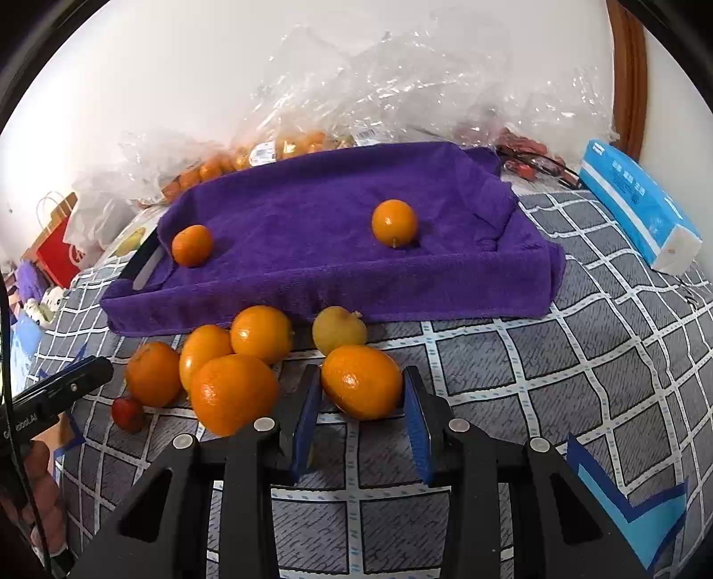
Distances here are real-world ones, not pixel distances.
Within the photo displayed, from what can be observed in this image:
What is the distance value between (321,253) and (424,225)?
81mm

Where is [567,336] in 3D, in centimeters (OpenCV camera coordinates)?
(11.7, 1.9, 12.4)

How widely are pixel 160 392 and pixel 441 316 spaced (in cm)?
16.4

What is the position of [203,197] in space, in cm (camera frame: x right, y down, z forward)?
(-19.4, -12.9, 27.8)

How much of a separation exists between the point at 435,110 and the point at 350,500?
357 mm

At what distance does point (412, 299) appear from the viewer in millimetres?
139

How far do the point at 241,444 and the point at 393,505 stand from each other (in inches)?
2.58

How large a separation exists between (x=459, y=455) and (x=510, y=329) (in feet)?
0.306

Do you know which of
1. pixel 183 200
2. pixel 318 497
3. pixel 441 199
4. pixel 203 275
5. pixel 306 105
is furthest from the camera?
pixel 306 105

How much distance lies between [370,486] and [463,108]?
1.150 feet

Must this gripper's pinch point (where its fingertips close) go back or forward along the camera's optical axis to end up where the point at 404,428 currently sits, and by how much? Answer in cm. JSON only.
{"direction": "back", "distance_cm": 1.9}

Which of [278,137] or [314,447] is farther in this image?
[278,137]

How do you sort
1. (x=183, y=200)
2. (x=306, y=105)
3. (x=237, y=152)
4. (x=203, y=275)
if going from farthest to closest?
(x=237, y=152) → (x=306, y=105) → (x=183, y=200) → (x=203, y=275)

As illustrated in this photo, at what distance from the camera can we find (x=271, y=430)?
72 mm

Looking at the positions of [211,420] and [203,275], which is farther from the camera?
[203,275]

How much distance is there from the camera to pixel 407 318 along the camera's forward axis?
0.476ft

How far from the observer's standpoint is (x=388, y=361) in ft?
0.356

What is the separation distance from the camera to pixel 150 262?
0.709ft

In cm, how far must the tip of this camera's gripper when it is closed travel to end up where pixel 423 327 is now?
4.3

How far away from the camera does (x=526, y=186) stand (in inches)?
9.54

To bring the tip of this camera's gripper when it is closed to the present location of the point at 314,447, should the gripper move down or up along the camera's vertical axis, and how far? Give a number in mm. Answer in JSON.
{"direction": "down", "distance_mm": 28}

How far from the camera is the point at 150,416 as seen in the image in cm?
12.3

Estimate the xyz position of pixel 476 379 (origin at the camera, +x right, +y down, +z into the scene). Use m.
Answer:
(0.055, 0.036, 0.120)

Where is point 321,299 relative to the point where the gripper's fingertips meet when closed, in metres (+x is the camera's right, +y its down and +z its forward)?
(-0.022, -0.038, 0.011)

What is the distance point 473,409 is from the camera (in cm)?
11.1

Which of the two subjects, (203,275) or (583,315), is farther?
(203,275)

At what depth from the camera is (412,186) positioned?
0.812 feet
